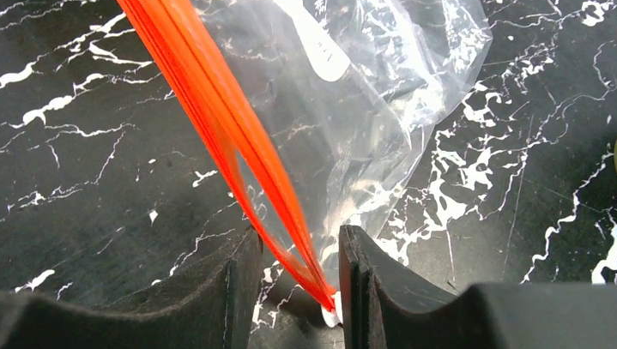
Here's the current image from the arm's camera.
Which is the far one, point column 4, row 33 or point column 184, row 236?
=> Point column 4, row 33.
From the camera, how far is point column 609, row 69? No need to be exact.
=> Around 316 mm.
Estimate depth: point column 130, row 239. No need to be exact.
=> Around 196 mm.
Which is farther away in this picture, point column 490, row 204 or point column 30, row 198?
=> Point column 490, row 204.
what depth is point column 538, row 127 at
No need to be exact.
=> Around 272 mm.
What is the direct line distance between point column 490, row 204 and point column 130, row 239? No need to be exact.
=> Around 214 mm.
